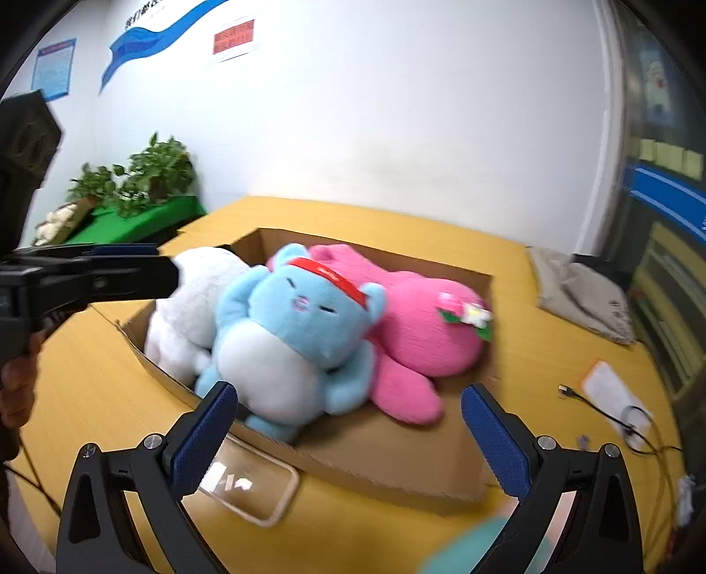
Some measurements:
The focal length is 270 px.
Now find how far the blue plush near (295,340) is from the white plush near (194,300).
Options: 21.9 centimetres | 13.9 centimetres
13.9 centimetres
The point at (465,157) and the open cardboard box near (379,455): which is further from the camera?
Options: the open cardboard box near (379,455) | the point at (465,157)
the point at (465,157)
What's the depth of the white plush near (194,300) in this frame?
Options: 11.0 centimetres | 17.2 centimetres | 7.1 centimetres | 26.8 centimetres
26.8 centimetres
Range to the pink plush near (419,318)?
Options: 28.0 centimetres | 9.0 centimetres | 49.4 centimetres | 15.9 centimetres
28.0 centimetres
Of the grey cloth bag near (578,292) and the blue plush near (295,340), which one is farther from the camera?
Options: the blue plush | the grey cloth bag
the grey cloth bag
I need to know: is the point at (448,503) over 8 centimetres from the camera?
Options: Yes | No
Yes
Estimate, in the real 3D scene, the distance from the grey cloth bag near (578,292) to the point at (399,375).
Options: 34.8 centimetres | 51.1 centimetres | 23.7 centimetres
51.1 centimetres
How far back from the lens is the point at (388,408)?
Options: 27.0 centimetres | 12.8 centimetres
27.0 centimetres
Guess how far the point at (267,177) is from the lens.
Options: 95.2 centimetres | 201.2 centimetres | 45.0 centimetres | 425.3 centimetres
95.2 centimetres
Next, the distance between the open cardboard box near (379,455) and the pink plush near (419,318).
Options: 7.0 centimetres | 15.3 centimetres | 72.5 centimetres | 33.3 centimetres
15.3 centimetres
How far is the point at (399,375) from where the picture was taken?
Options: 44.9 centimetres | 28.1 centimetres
28.1 centimetres
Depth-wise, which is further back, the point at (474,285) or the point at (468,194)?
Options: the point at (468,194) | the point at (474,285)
the point at (468,194)
